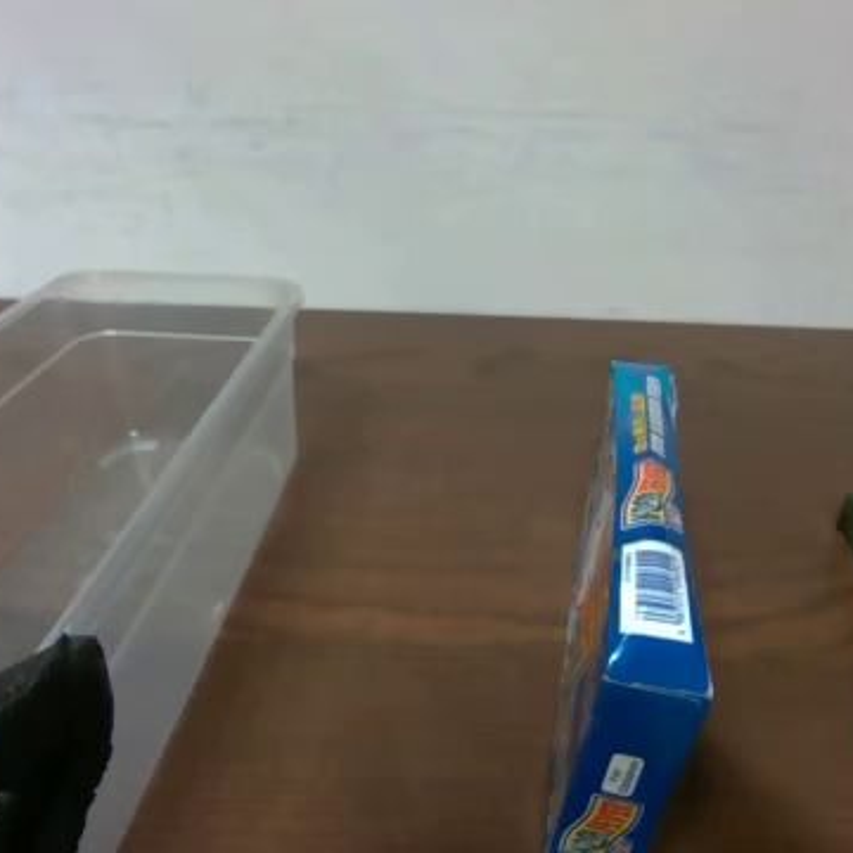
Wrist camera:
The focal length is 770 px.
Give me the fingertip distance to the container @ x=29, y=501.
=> 34.9 cm
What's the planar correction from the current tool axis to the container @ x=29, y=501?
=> 22.2 cm left, then 11.5 cm down
